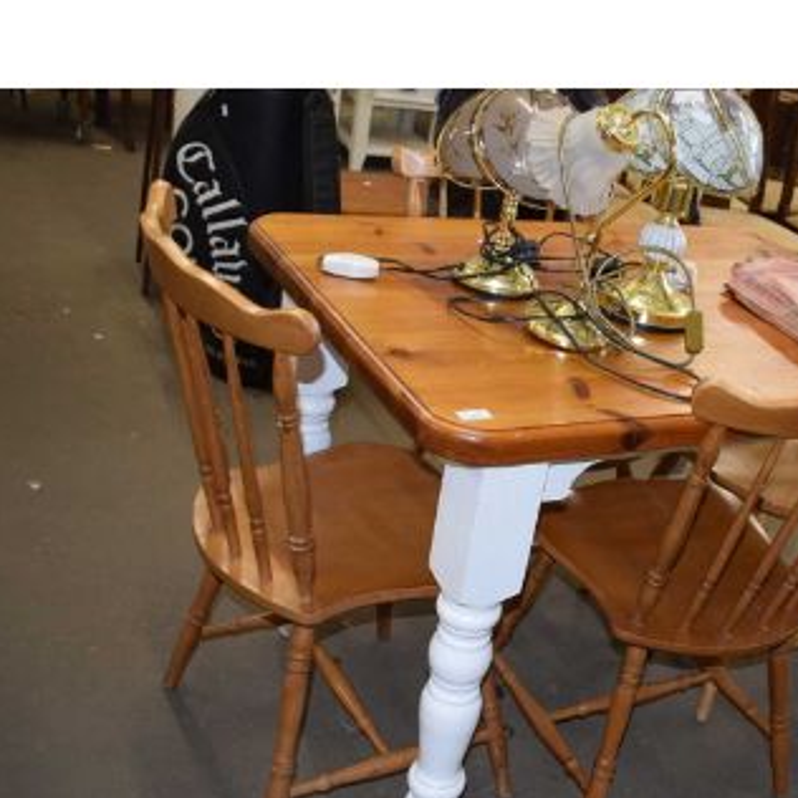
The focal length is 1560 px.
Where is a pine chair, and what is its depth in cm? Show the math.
Pixel: (286, 516)
Edge pixels: (165, 183), (357, 779)
Span in pixels = √((357 − 165)² + (779 − 183)²) = 626 px
Actual span ≈ 85.7 cm
Depth = focal length × actual span / span in pixels = 1560 × 85.7 / 626 = 213.6 cm
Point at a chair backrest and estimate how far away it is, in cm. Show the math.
Pixel: (205, 415)
Edge pixels: (165, 183), (306, 602)
Span in pixels = √((306 − 165)² + (602 − 183)²) = 442 px
Actual span ≈ 55.9 cm
Depth = focal length × actual span / span in pixels = 1560 × 55.9 / 442 = 197.3 cm
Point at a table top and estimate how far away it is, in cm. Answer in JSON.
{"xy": [516, 367], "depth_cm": 203.7}
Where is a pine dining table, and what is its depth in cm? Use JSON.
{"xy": [554, 435], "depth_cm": 188.4}
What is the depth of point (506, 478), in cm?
191.2
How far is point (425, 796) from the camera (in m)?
2.174
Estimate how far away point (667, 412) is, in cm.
197.4
